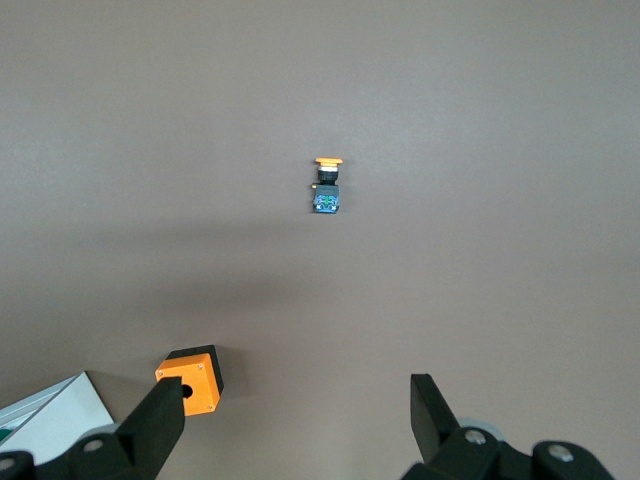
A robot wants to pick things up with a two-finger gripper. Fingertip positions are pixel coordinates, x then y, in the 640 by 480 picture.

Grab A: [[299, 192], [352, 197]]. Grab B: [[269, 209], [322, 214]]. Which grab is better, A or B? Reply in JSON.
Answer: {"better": "A", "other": "finger_hits_object"}

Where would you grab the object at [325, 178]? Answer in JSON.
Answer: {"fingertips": [[309, 184], [344, 186]]}

